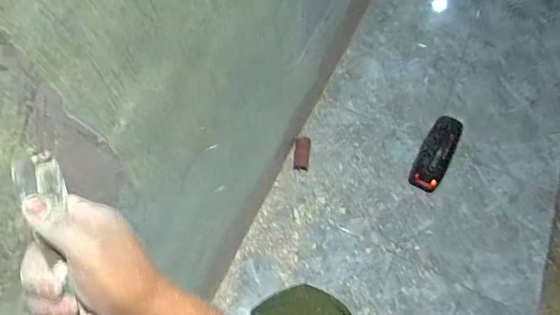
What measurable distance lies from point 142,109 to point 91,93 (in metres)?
0.084

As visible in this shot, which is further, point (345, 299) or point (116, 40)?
point (345, 299)

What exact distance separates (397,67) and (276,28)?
0.932 meters

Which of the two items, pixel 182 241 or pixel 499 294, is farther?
pixel 499 294

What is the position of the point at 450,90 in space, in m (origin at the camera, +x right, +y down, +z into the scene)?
(0.604, -0.239, 1.469)

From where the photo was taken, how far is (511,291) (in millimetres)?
1165

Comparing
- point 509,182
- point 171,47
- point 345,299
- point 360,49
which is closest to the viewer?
point 171,47

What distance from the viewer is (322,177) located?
1301 mm

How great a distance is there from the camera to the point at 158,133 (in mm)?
472

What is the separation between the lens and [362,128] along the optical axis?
4.480 feet

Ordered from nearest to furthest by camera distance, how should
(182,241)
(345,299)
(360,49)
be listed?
(182,241), (345,299), (360,49)

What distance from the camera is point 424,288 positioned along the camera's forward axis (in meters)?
1.152

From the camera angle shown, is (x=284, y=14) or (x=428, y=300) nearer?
(x=284, y=14)

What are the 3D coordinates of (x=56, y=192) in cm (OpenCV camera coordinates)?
(-17.0, 2.7, 31.7)

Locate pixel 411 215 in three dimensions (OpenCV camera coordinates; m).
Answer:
(0.394, 0.174, 1.240)

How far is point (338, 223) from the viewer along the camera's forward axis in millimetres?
1229

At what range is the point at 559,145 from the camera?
59.37 inches

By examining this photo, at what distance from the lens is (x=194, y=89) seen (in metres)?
0.507

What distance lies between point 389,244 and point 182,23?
969 millimetres

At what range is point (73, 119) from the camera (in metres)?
0.326

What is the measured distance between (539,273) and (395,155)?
20.93 inches

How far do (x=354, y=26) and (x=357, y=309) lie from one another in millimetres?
1005

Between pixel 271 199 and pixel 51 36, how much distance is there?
40.03 inches
